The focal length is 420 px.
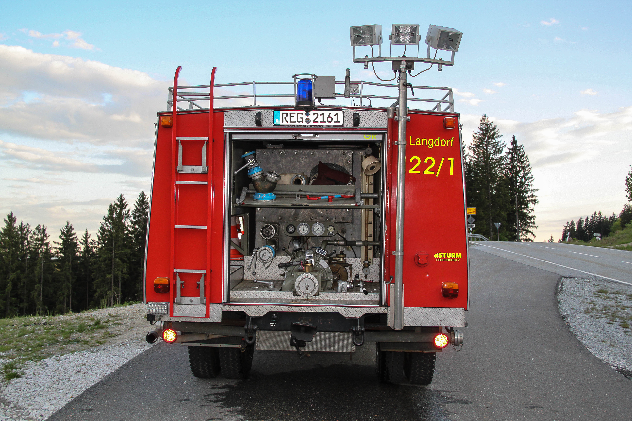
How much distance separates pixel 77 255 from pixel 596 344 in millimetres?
66580

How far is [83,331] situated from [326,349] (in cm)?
592

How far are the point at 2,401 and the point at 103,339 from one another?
2.89 m

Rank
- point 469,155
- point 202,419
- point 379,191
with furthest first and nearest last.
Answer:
1. point 469,155
2. point 379,191
3. point 202,419

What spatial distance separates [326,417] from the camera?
3.94m

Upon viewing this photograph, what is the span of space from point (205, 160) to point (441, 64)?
2584 mm

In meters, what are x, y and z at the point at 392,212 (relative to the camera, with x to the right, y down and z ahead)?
(0.74, 0.02, 4.00)

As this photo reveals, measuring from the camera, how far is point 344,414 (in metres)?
4.02

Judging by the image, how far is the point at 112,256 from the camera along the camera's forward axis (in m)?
53.7

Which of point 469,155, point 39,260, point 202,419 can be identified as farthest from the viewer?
point 469,155

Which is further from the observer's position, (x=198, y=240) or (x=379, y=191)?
(x=379, y=191)

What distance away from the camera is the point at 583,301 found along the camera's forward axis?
10.3m

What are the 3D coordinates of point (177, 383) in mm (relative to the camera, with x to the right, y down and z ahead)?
(-1612, 2020, 4871)

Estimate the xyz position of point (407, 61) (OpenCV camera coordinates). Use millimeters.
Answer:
(932, -1514, 4246)

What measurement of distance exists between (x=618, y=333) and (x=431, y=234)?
237 inches

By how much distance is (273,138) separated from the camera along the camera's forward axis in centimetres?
423

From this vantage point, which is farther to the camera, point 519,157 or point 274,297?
point 519,157

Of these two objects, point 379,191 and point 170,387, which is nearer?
point 170,387

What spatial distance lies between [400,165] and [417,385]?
2.60 meters

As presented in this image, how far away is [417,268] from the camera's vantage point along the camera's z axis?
4.02 metres

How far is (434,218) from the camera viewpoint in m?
4.03

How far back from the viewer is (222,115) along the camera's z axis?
4184 millimetres

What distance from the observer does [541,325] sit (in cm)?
820
